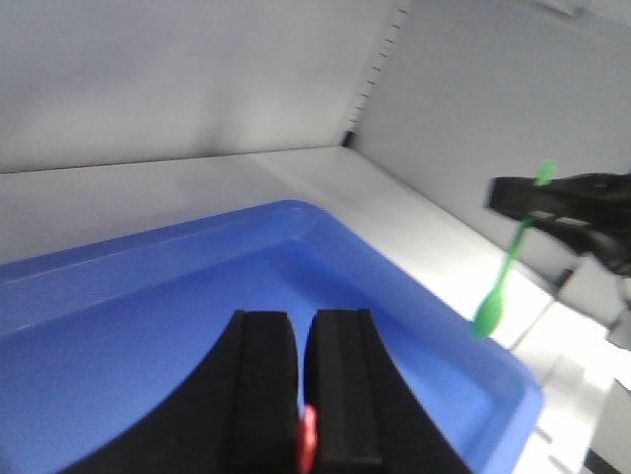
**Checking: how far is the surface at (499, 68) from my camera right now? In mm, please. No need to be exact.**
613 mm

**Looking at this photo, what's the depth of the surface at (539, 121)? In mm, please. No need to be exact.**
599 mm

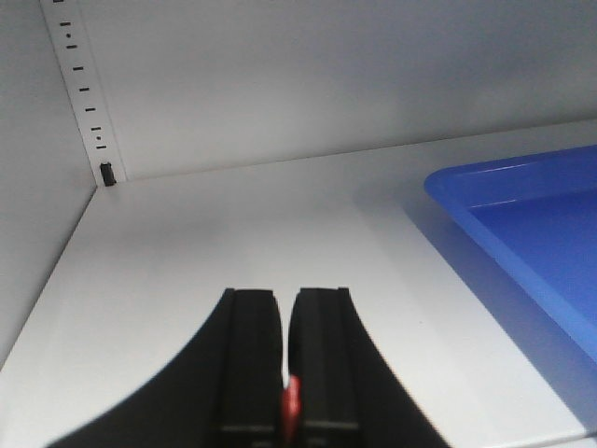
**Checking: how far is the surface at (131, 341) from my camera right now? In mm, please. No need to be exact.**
285 mm

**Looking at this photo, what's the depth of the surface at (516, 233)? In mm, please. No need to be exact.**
344 mm

